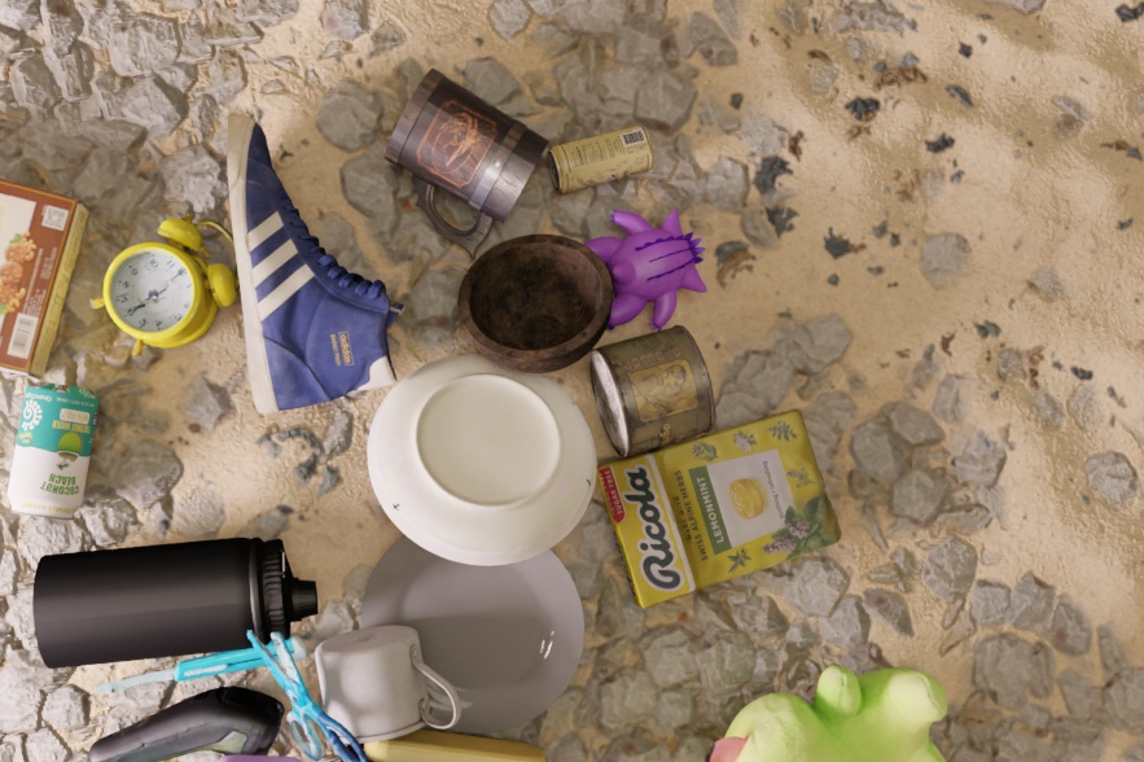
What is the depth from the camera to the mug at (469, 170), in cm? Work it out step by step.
Opposite edges: (396, 123), (518, 199)
Actual size across the line of sight ~ 11.5 cm
Size in pixels = sqrt((518 - 396)**2 + (199 - 123)**2) = 144 px
Focal length ~ 1190 px
Distance = focal length * actual size / size in pixels = 1190 * 11.5 / 144 = 95.0 cm
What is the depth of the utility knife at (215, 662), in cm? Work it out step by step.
Opposite edges: (98, 691), (305, 647)
Actual size across the line of sight ~ 16.7 cm
Size in pixels = sqrt((305 - 98)**2 + (691 - 647)**2) = 212 px
Distance = focal length * actual size / size in pixels = 1190 * 16.7 / 212 = 93.7 cm
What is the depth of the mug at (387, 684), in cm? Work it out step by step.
Opposite edges: (325, 711), (454, 686)
Actual size across the line of sight ~ 10.0 cm
Size in pixels = sqrt((454 - 325)**2 + (711 - 686)**2) = 131 px
Distance = focal length * actual size / size in pixels = 1190 * 10.0 / 131 = 90.8 cm
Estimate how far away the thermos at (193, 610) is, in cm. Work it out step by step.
Opposite edges: (33, 613), (315, 585)
Actual size across the line of sight ~ 21.5 cm
Size in pixels = sqrt((315 - 33)**2 + (613 - 585)**2) = 283 px
Distance = focal length * actual size / size in pixels = 1190 * 21.5 / 283 = 90.4 cm
